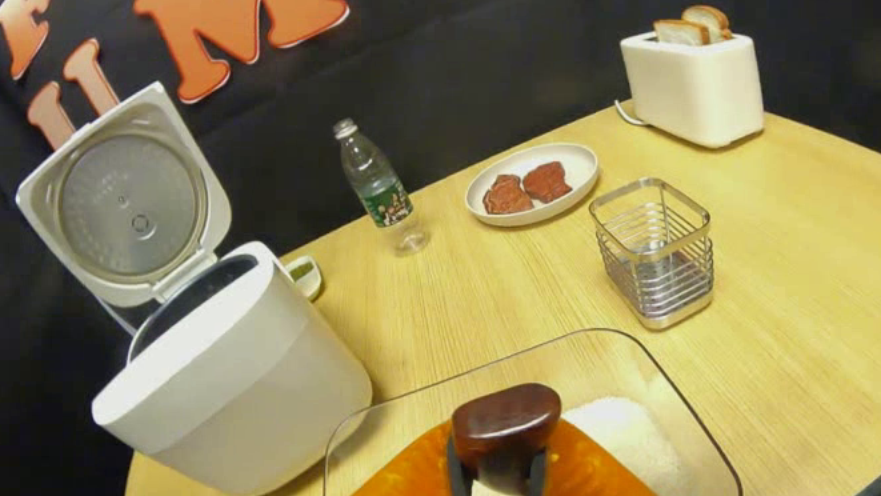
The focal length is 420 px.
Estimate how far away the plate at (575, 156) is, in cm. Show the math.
Actual span: about 19.8 cm
Opposite edges: (467, 206), (597, 163)
Span in the image = sqrt((597 - 467)^2 + (206 - 163)^2) = 137 px
Depth = focal length * actual span / span in the image = 420 * 19.8 / 137 = 60.7 cm
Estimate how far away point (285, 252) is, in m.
0.819
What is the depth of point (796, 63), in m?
0.643
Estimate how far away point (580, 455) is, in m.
0.108
